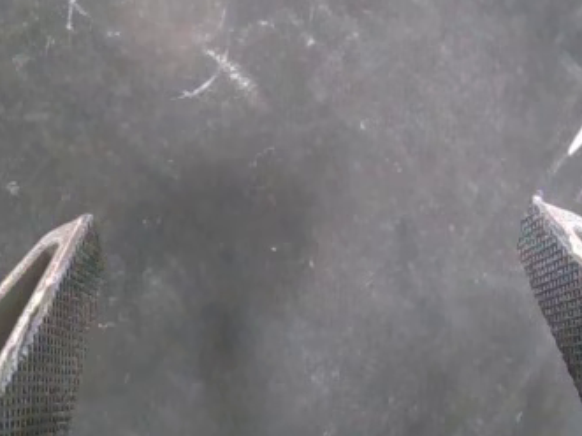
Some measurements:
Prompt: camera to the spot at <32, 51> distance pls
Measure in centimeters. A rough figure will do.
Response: ~21 cm

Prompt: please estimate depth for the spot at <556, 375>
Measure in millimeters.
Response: ~234 mm

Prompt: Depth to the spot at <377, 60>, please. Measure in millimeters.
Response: ~254 mm

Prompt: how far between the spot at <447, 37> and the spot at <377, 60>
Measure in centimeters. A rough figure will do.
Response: ~4 cm

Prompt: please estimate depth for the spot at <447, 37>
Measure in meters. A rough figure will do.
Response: ~0.27 m

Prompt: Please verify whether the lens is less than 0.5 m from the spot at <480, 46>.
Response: yes

